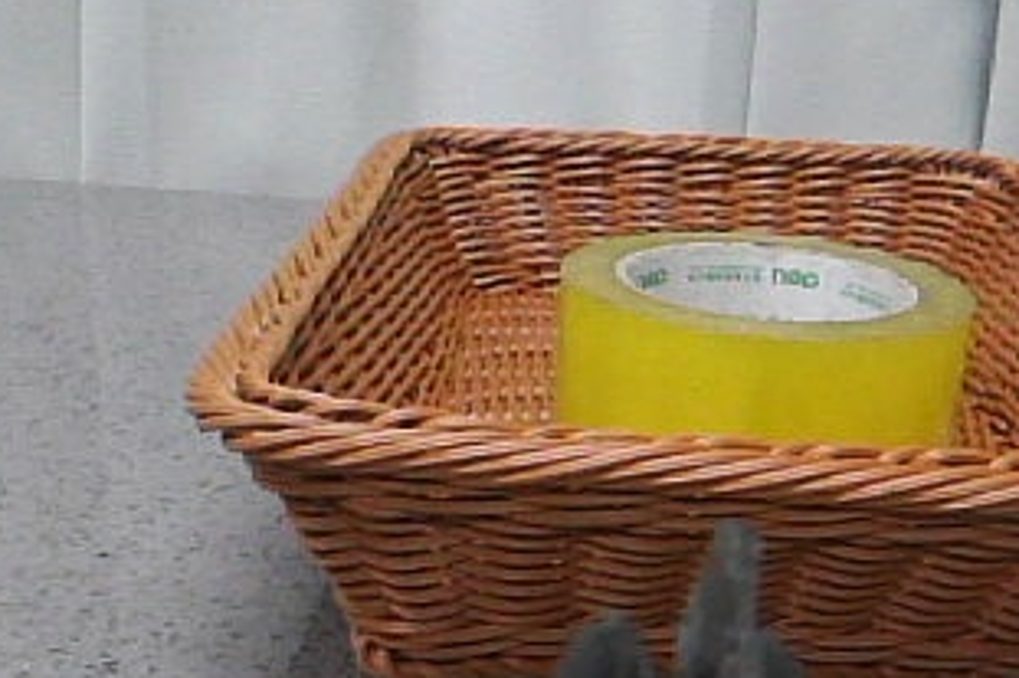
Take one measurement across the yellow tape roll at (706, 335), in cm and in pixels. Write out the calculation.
True size ~ 10.3 cm
Edges: (561, 322), (963, 351)
Apparent size = sqrt((963 - 561)**2 + (351 - 322)**2) = 403 px
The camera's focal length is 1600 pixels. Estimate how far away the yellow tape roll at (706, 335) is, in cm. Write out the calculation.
Distance = focal length * true size / apparent size = 1600 * 10.3 / 403 = 40.9 cm
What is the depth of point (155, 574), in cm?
38.5
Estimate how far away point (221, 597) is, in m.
0.376
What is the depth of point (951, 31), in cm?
76.8
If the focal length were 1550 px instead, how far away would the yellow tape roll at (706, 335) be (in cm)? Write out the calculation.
Distance = focal length * true size / apparent size = 1550 * 10.3 / 403 = 39.6 cm
